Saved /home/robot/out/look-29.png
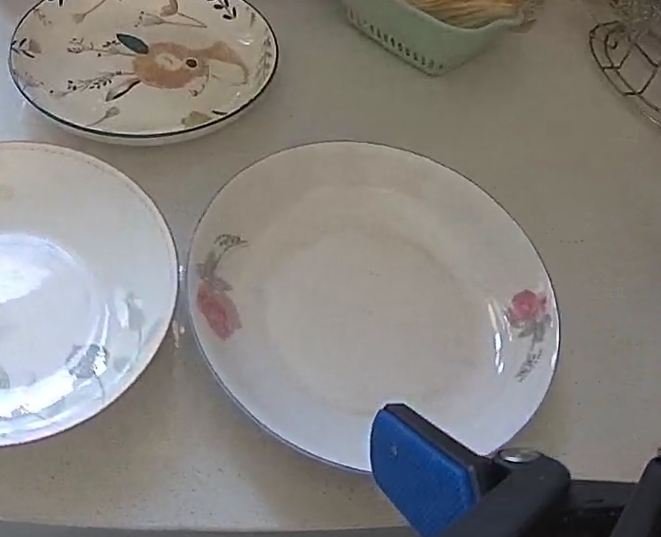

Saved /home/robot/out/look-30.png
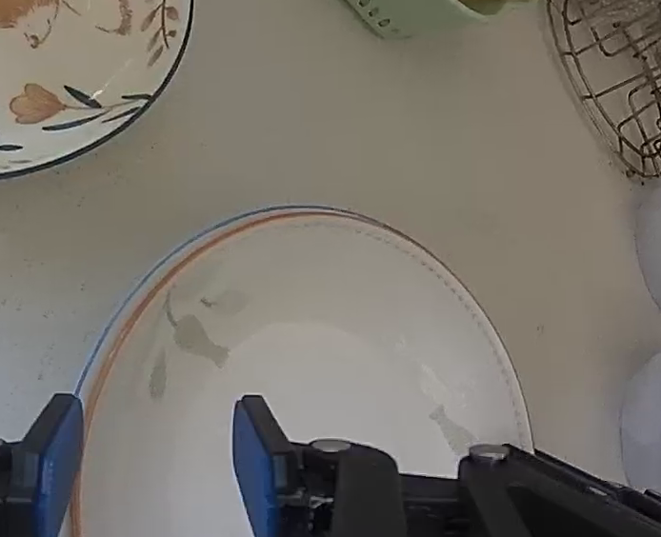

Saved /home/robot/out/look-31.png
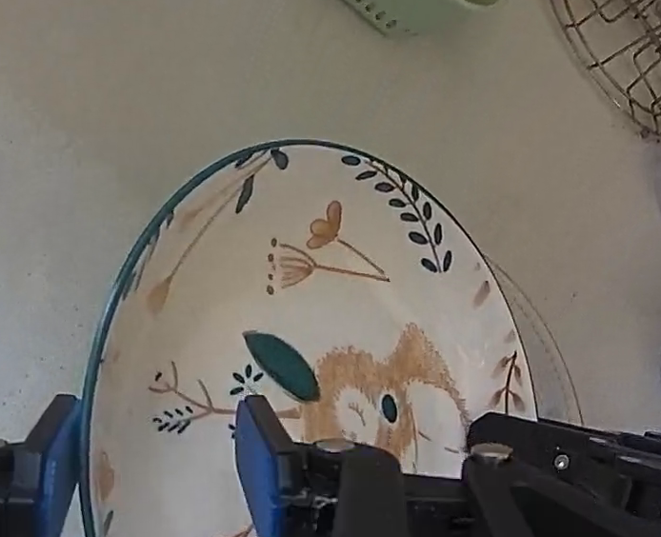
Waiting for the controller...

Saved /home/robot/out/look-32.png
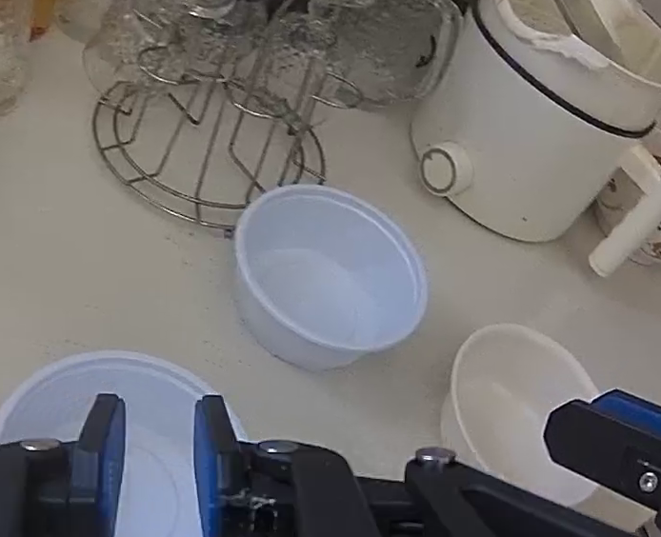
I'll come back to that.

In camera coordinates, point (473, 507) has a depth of 9.7cm.
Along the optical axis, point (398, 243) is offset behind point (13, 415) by 15.7cm.
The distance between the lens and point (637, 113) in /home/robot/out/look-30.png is 52.6cm.
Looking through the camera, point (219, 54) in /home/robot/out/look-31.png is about 30.5cm away.
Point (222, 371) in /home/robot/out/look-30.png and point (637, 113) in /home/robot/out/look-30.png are 43.6cm apart.
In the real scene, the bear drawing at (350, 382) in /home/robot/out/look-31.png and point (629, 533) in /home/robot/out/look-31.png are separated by 16.0cm, point to point.
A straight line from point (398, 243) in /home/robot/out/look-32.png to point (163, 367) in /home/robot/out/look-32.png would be 17.7cm long.
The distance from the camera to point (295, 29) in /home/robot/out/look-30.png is 31.8cm.
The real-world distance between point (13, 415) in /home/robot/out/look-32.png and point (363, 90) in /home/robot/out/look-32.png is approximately 40.2cm.
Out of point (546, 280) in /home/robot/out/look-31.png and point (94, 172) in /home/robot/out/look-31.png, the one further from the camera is point (546, 280) in /home/robot/out/look-31.png.
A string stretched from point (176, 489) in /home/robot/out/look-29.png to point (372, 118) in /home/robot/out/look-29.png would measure 28.5cm.
